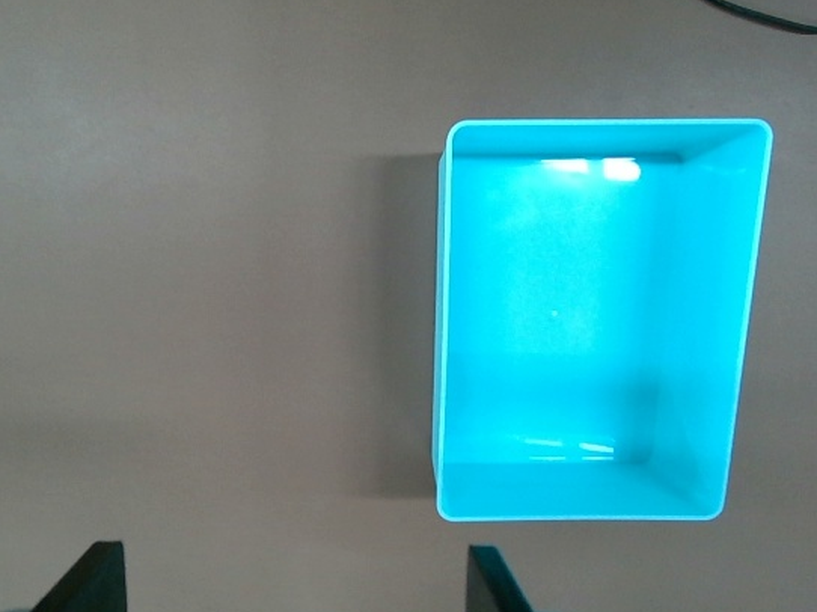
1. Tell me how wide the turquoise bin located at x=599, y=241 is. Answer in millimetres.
242 millimetres
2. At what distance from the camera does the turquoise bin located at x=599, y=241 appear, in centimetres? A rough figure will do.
54 centimetres
